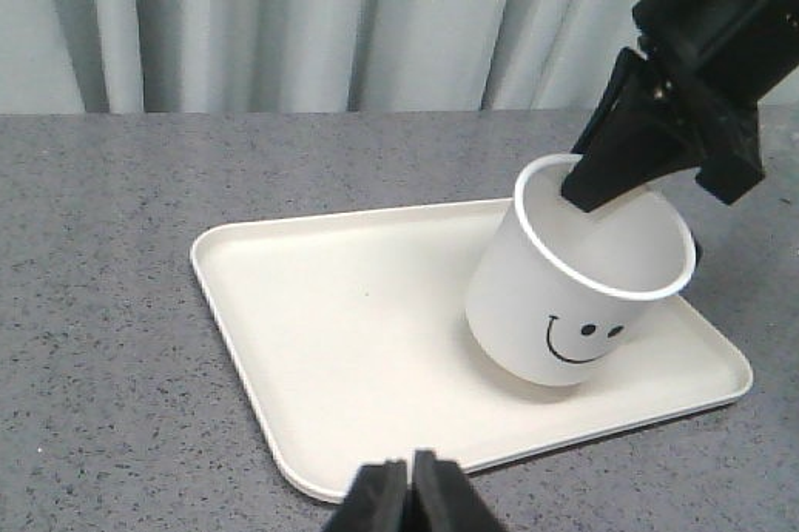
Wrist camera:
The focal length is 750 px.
Edge to edge, the white mug at pixel 566,278 spans 0.080 metres.
